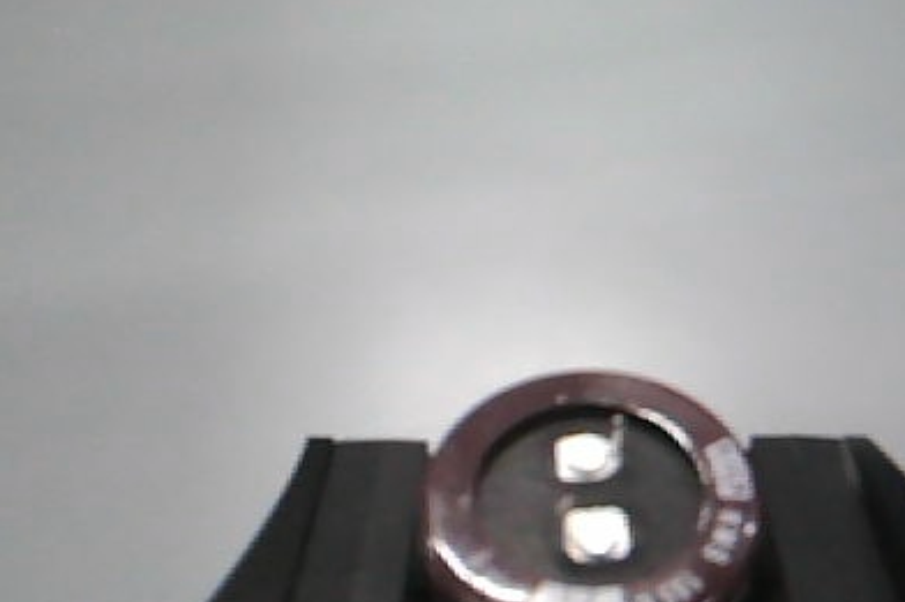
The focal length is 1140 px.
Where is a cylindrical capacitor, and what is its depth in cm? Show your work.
Location: (592, 538)
Edges: (435, 587), (744, 587)
Apparent size = 744 - 435 = 309 px
True size ~ 2.9 cm
Depth = focal length * true size / apparent size = 1140 * 2.9 / 309 = 10.7 cm
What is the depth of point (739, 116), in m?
1.50
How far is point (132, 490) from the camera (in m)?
1.23
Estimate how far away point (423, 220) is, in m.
1.42
